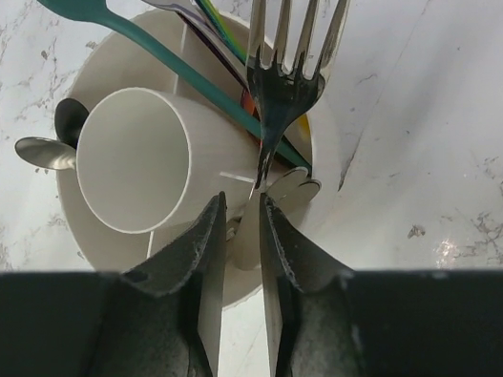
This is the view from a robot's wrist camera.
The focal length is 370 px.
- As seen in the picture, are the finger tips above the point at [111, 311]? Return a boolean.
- True.
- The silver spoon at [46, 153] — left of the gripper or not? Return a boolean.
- true
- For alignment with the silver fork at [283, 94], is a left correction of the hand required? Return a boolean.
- false
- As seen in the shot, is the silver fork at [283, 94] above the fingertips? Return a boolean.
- True.
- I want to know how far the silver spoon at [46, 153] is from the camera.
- Roughly 19.2 cm.
